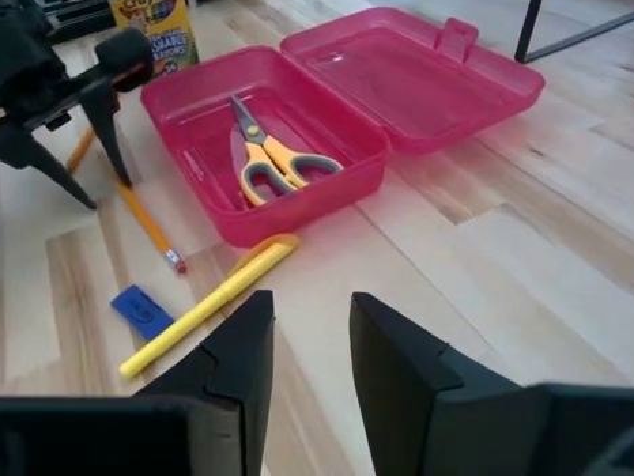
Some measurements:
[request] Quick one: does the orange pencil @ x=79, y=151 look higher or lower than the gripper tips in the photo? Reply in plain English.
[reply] In the photo, the orange pencil @ x=79, y=151 appears higher than the gripper tips.
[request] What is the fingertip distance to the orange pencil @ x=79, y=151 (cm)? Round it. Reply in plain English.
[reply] About 38 centimetres.
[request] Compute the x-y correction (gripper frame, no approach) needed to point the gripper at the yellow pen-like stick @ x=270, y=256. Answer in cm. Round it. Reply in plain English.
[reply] The gripper should go 1 centimetre to the left and 6 centimetres down.
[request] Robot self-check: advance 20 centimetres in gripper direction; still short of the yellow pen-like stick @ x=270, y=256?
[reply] No
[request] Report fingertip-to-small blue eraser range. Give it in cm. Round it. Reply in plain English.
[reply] Close to 20 centimetres.
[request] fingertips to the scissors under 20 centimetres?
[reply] No
